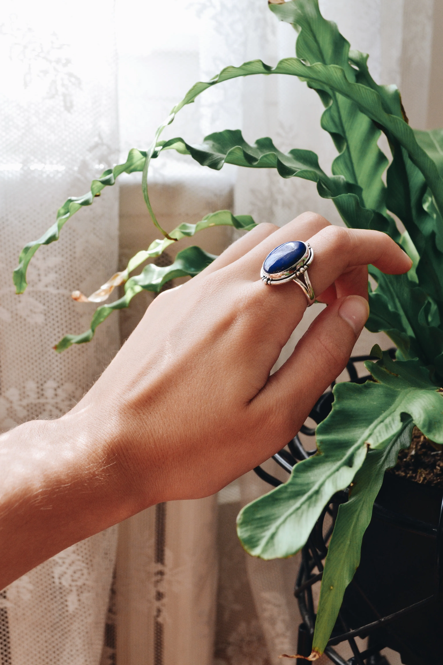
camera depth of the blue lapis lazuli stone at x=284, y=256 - 249 mm
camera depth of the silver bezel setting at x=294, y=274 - 249 mm
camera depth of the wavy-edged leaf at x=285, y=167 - 261 mm
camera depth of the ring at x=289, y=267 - 248 mm
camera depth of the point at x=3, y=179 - 363 mm
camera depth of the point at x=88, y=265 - 378 mm
